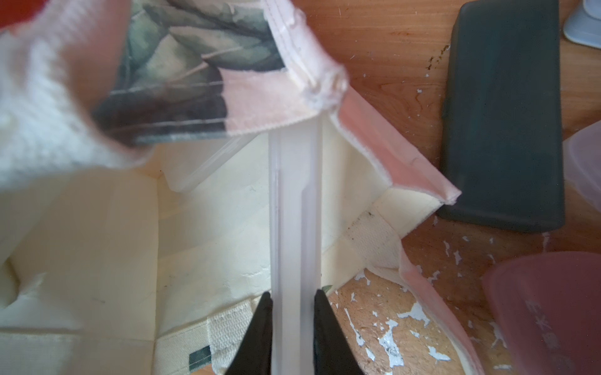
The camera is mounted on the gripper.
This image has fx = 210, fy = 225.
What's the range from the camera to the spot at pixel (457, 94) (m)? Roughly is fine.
0.19 m.
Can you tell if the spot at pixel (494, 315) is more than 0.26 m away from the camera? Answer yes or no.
No.
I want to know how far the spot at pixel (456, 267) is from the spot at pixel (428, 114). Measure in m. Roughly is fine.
0.14 m.
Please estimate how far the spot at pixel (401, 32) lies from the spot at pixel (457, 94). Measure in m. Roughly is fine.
0.11 m.
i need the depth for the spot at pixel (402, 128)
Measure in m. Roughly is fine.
0.22 m.
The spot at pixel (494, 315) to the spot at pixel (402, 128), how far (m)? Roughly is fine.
0.16 m.
